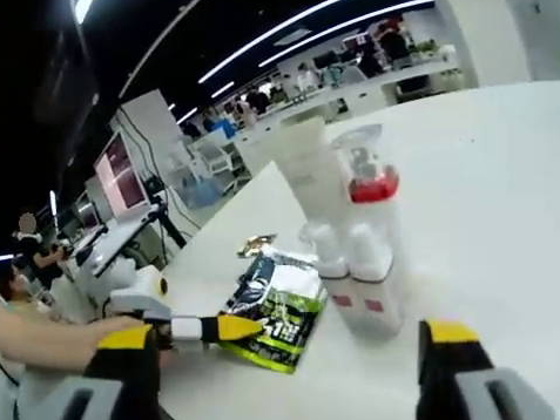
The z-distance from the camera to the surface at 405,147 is 51.5 cm.
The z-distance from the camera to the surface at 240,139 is 302.4 cm.
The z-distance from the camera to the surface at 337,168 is 19.3 cm.
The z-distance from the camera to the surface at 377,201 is 16.9 cm.
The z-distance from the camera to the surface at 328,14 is 393.2 cm.
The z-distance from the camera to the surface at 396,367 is 15.6 cm.
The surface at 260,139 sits 285.8 cm from the camera.
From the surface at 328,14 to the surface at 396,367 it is 578.0 cm.
